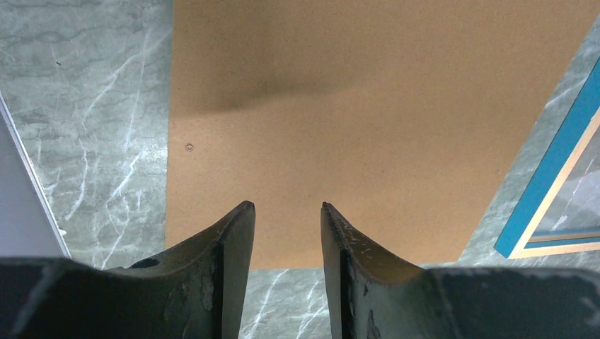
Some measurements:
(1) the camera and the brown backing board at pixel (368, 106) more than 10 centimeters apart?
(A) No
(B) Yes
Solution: B
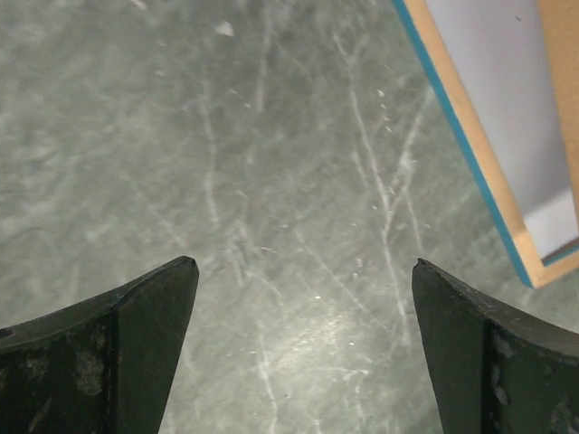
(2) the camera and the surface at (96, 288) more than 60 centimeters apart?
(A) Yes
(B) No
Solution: B
